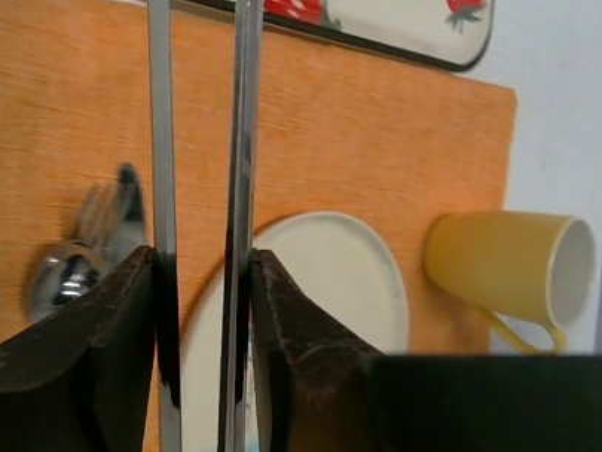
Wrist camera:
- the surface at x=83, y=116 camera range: 0.256 metres
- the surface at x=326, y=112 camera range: 0.373 metres
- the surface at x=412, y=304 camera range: 0.481 metres
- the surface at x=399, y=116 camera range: 0.425 metres
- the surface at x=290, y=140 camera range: 0.358 metres
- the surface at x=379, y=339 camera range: 0.449 metres
